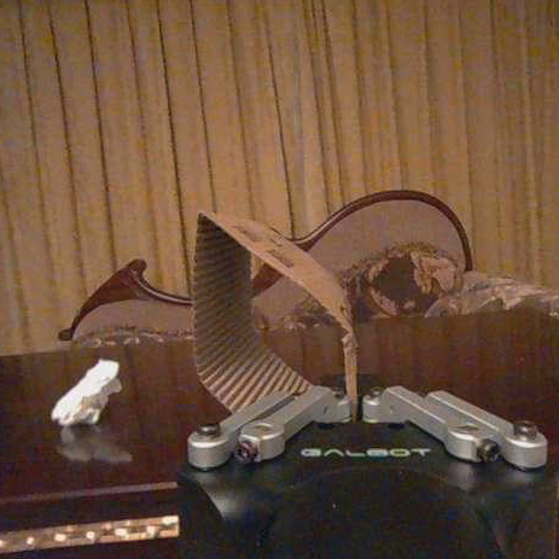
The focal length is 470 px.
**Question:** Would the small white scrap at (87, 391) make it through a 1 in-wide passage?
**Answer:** No

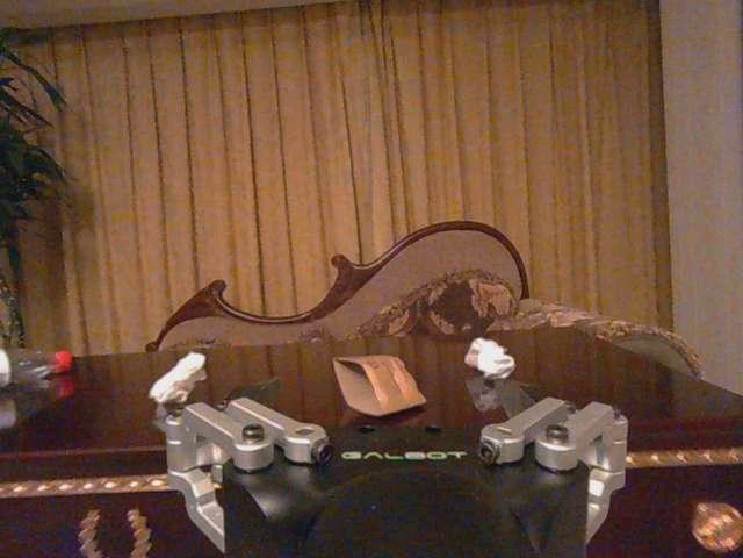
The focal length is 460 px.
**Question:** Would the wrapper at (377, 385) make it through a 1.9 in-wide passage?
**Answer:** No

